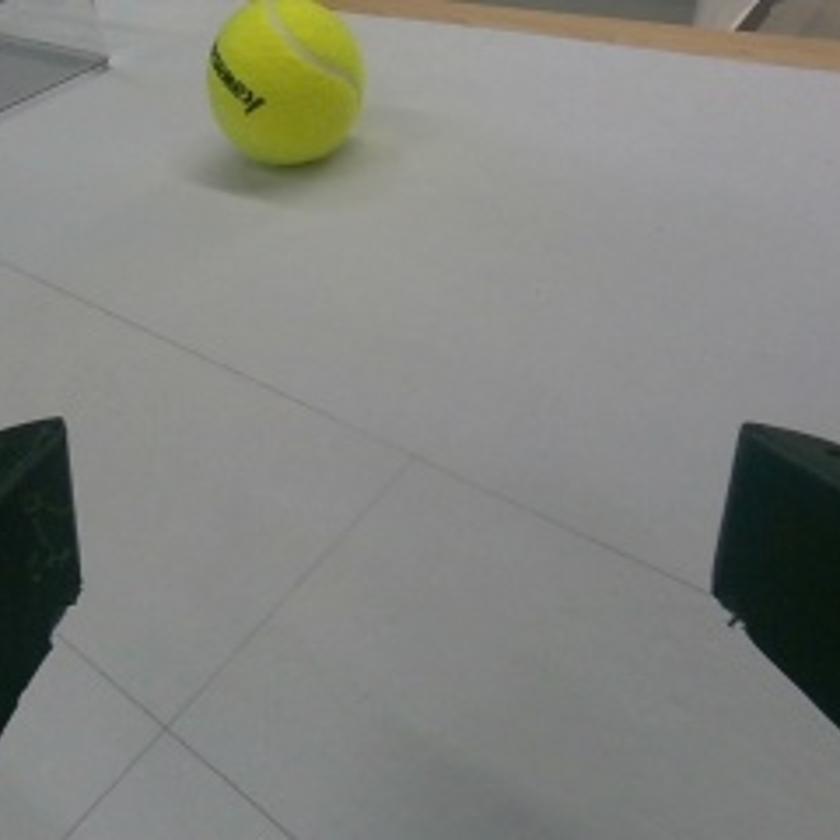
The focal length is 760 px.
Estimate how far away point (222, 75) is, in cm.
30.7
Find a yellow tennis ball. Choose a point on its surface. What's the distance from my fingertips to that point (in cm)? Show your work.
Where the fingertips would meet: at (384, 463), depth ~ 11.2 cm
Yellow tennis ball: at (285, 82), depth ~ 29.9 cm
Forward = object depth - fingertip depth = 29.9 - 11.2 = 18.7 cm
Right of the fingertips ~ -2.4 cm
Down from the fingertips ~ -13.9 cm
Straight-line distance = sqrt(forward**2 + right**2 + down**2) = sqrt(18.7**2 + (-2.4)**2 + (-13.9)**2) = 23.4 cm
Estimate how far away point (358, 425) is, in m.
0.22
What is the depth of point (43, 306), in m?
0.28
